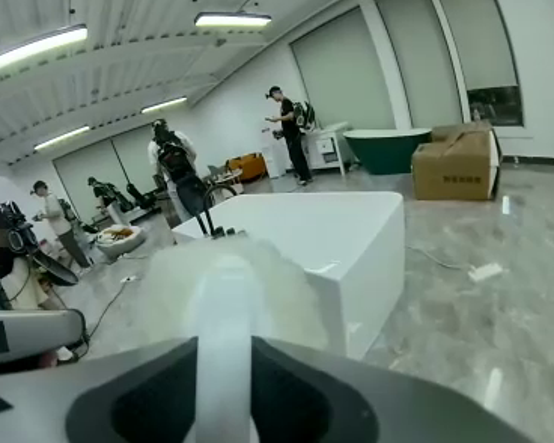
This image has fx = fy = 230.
Operator: How far from the camera would you say pixel <244, 124> is (feet)? Use a full sentence.
Robot: The depth of pixel <244, 124> is 17.6 feet.
Operator: distance camera the bathtub near <318, 237>
Measure in feet. Use a full sentence.
Robot: The bathtub near <318, 237> sits 5.2 feet from the camera.
